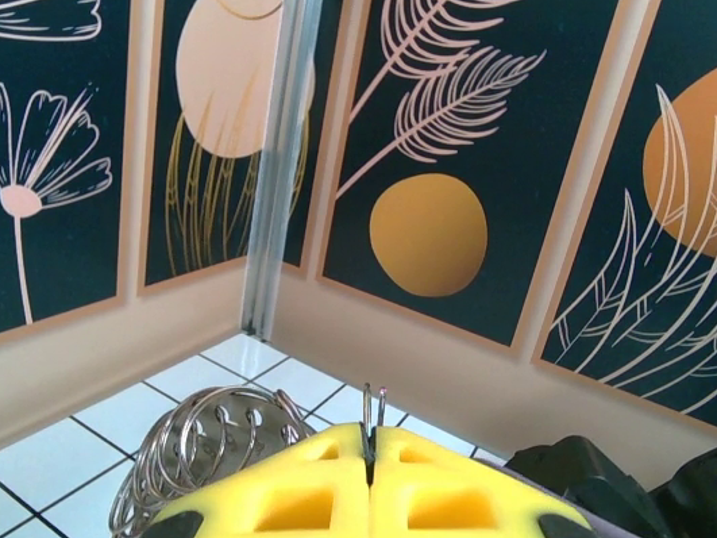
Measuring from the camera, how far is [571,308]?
692mm

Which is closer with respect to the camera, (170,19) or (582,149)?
(170,19)

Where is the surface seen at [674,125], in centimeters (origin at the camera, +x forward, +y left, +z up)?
(59.4, -35.5, 16.2)

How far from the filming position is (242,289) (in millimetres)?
887

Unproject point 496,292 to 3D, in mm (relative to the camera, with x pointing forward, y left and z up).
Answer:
(734, -189, -32)

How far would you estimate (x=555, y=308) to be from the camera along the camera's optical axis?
70.1 centimetres

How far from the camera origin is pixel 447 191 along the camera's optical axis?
28.85 inches

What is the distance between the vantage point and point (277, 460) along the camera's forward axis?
78mm

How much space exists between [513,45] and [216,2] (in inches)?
14.40

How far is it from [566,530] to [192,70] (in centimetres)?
67.6

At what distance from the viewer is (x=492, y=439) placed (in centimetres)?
77.1

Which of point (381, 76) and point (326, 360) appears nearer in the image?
point (381, 76)

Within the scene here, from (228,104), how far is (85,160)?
0.733ft

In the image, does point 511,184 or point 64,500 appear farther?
point 511,184

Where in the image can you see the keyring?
(192,448)

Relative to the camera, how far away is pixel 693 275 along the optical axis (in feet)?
2.030

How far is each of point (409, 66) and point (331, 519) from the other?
72.2 cm

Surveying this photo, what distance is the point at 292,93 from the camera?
788mm
